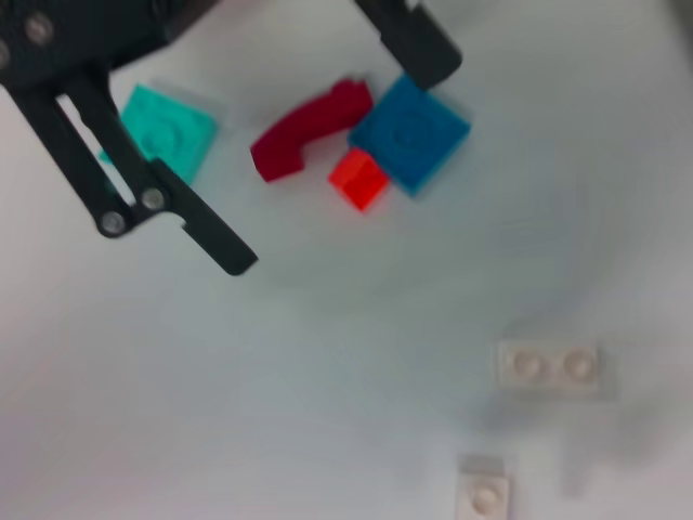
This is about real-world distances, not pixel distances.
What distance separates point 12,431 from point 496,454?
17.3cm

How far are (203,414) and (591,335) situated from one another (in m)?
0.139

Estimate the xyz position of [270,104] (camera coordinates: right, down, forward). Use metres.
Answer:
(-0.032, -0.060, 0.251)

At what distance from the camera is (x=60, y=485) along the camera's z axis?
0.236 metres

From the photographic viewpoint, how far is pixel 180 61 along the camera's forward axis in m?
0.256

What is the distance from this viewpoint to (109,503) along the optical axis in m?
0.233

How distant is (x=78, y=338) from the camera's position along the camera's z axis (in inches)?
9.58

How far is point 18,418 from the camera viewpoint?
0.790 feet

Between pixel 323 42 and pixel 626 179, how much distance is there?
12.3cm

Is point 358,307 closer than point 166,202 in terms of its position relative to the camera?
No

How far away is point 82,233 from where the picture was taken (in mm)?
249

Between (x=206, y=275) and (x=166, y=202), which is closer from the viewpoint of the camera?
(x=166, y=202)

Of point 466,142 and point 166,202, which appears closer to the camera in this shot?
point 166,202

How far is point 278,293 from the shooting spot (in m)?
0.239

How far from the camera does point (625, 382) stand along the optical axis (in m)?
0.224

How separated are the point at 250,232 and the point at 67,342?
0.078 metres

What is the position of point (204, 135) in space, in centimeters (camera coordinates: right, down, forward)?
(-5.5, -4.7, 24.1)
